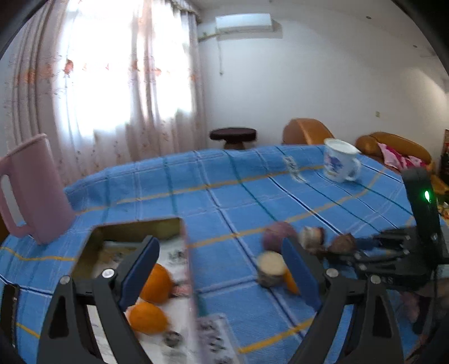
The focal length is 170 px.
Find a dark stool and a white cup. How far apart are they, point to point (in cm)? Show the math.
Dark stool: at (234, 137), depth ≈ 196.1 cm
White cup: at (342, 165), depth ≈ 35.3 cm
Gap across the image ≈ 59.5 cm
Depth gap = 196.1 − 35.3 = 160.8 cm
Distance = √(gap across the image² + depth gap²) = √(59.5² + 160.8²) = 171.5 cm
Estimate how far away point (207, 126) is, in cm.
246.0
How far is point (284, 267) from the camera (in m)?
0.163
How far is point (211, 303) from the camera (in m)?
0.156
